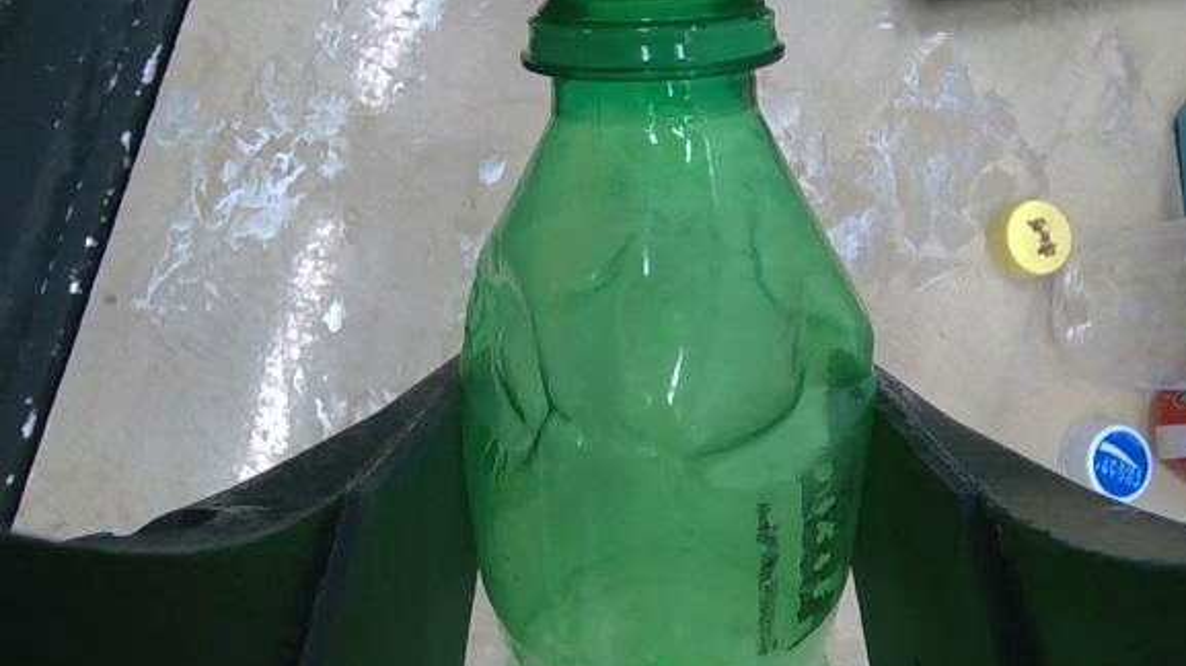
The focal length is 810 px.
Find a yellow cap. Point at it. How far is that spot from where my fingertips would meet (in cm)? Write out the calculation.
Where the fingertips would meet: pixel (666, 371), depth ≈ 14.9 cm
Yellow cap: pixel (1030, 241), depth ≈ 30.8 cm
Ahead = object depth - fingertip depth = 30.8 - 14.9 = 15.9 cm
Right of the fingertips ≈ 13.8 cm
Down from the fingertips ≈ -3.0 cm
Straight-line distance = sqrt(ahead^2 + right^2 + down^2) = sqrt(15.9^2 + 13.8^2 + (-3.0)^2) = 21.3 cm
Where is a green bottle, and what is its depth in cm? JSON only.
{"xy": [669, 352], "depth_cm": 9.4}
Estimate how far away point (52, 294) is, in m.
0.24
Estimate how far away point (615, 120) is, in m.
0.10
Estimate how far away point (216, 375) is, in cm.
25.2
